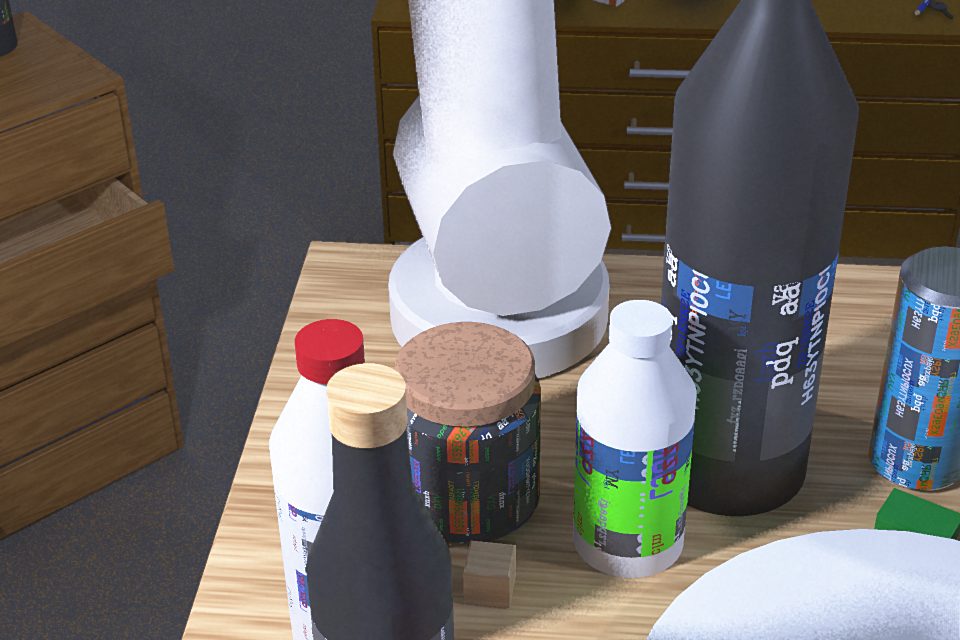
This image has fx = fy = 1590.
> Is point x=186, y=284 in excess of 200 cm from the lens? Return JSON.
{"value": true}
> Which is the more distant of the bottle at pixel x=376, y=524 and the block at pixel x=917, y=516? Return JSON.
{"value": "block"}
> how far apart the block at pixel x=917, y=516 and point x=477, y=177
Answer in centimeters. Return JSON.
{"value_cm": 30.2}
